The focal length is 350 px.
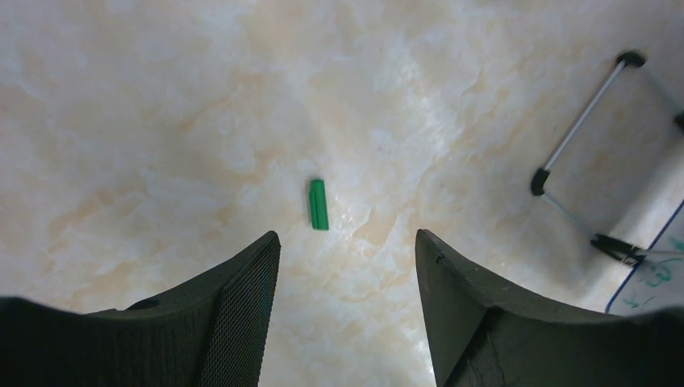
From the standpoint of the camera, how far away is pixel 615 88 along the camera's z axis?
1.066ft

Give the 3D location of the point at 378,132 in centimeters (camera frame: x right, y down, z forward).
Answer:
(2.5, -5.0, 28.4)

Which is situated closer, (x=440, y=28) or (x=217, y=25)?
(x=217, y=25)

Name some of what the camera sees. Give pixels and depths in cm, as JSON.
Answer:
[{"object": "green cap", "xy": [319, 204], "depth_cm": 27.7}]

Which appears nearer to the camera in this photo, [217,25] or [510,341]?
[510,341]

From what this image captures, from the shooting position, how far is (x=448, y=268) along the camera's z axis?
0.339 ft

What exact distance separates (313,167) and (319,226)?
0.158ft

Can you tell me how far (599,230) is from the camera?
1.165 feet

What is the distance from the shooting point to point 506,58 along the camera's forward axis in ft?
0.970

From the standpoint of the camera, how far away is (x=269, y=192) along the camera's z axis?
27.4cm

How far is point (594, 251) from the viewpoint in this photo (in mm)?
359

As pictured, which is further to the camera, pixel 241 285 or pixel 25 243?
pixel 25 243

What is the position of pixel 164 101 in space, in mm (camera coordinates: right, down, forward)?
(-130, -65, 246)

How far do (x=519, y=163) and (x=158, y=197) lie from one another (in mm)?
306

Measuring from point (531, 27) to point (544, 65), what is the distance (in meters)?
0.036

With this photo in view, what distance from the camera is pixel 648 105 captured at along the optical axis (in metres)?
0.337

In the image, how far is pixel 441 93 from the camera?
0.289 metres
